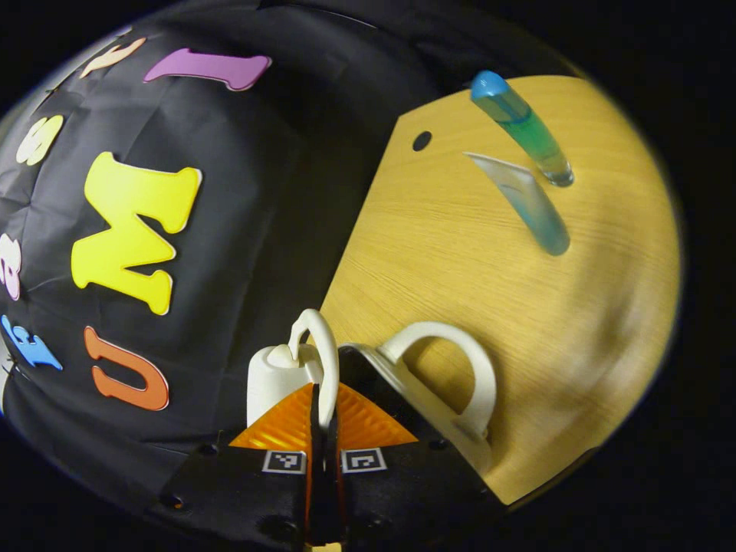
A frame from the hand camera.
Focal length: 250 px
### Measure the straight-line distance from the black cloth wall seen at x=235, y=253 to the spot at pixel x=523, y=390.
approximately 51.9cm

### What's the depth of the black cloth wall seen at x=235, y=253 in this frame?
approximately 44.0cm

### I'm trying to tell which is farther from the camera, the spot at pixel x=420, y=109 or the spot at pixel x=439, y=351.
the spot at pixel x=420, y=109

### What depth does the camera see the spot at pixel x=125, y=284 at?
approximately 33.4cm

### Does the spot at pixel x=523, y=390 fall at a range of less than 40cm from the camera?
yes

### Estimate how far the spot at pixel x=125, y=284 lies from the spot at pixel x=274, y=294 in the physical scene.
approximately 35.7cm

